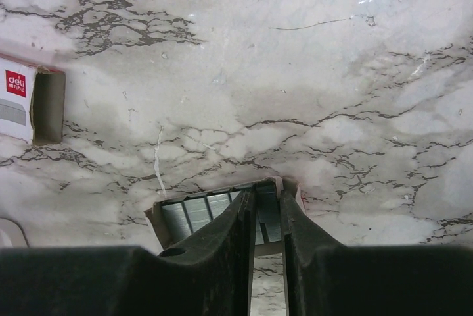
The distance from the gripper fingertips to the red-and-white box at 31,83 is what?
(A) 120 millimeters
(B) 251 millimeters
(A) 120 millimeters
